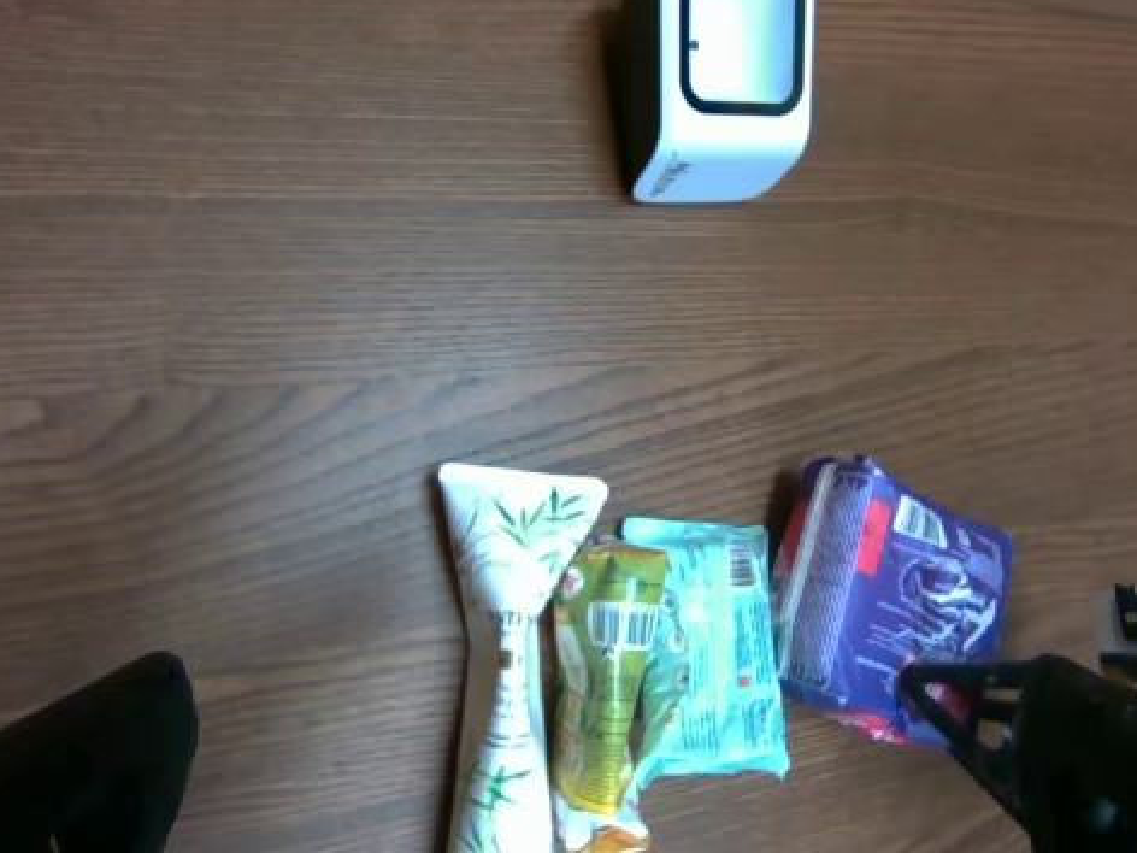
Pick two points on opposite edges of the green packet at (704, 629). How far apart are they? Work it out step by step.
Physical size ≈ 12.0 cm
Edges: (698, 524), (713, 772)
Size in the image = √((713 − 698)² + (772 − 524)²) = 248 px
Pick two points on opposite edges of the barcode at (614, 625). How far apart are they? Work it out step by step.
Physical size ≈ 2.8 cm
Edges: (591, 625), (654, 625)
Size in the image = 654 − 591 = 63 px
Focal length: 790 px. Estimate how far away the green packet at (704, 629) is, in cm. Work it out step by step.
Distance = focal length × physical size ÷ size in the image = 790 × 12.0 ÷ 248 = 38.2 cm
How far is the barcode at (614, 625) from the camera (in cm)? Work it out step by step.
Distance = focal length × physical size ÷ size in the image = 790 × 2.8 ÷ 63 = 35.1 cm
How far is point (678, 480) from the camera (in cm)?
42.6
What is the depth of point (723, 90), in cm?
38.7
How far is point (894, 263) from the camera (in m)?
0.500
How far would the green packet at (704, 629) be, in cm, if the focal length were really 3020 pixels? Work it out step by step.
Distance = focal length × physical size ÷ size in the image = 3020 × 12.0 ÷ 248 = 146.1 cm
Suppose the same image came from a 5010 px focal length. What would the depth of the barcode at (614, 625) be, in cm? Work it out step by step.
Distance = focal length × physical size ÷ size in the image = 5010 × 2.8 ÷ 63 = 222.7 cm
